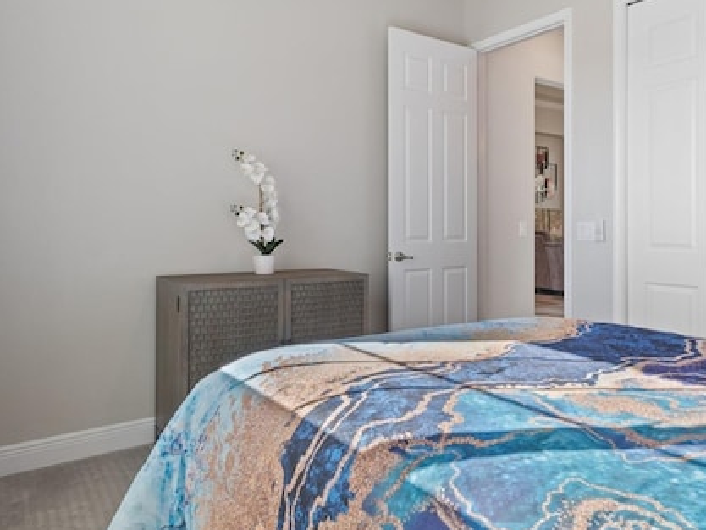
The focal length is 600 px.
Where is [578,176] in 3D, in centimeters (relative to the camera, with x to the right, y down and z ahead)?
(127, -50, 326)

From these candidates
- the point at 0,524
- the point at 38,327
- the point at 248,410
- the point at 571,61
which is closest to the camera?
the point at 248,410

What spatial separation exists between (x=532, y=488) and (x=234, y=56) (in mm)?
2933

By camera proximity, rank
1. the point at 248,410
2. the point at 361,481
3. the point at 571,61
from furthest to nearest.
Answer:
the point at 571,61, the point at 248,410, the point at 361,481

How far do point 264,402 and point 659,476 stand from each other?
69 cm

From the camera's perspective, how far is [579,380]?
110cm

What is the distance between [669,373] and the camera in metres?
1.15

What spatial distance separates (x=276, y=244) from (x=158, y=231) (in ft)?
1.88

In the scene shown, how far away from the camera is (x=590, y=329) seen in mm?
1661

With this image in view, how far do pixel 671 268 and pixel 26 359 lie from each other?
9.94ft

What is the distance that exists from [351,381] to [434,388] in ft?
0.53

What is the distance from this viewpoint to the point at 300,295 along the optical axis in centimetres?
294

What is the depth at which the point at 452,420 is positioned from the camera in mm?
889

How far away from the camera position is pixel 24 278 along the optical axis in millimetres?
2708

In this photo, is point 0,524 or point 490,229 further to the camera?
point 490,229

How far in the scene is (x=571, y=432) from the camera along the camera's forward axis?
0.83 metres

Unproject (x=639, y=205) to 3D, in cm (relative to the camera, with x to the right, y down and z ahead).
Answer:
(149, -31, 300)

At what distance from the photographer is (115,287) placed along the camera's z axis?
9.56ft

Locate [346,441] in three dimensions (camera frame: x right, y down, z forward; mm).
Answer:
(-8, 261, 908)

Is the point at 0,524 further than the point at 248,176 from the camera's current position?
No

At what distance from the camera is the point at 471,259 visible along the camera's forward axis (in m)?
3.99

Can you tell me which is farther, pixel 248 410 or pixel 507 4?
pixel 507 4

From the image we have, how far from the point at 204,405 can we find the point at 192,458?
0.10 meters
